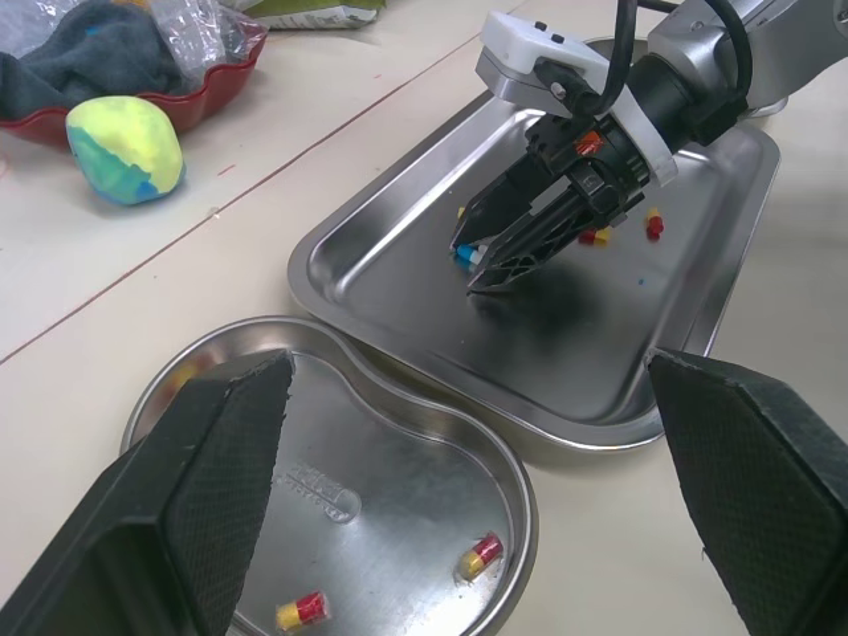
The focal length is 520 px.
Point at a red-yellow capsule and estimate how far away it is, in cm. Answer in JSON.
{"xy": [486, 550], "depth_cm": 18.9}
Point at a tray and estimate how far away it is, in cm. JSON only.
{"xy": [392, 482], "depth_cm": 21.5}
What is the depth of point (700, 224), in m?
0.316
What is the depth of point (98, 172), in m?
0.318
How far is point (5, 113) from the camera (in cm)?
34.4
